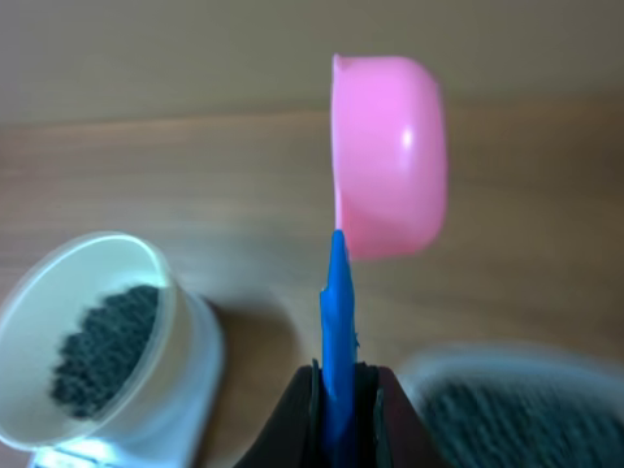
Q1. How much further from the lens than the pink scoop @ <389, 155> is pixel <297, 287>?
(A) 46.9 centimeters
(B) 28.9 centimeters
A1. (B)

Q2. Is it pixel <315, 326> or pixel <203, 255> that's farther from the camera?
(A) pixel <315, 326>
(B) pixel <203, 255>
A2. (B)

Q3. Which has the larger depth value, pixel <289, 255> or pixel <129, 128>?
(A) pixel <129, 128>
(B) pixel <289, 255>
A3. (A)

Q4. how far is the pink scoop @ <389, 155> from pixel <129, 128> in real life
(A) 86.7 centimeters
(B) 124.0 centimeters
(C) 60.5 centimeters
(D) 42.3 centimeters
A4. (C)

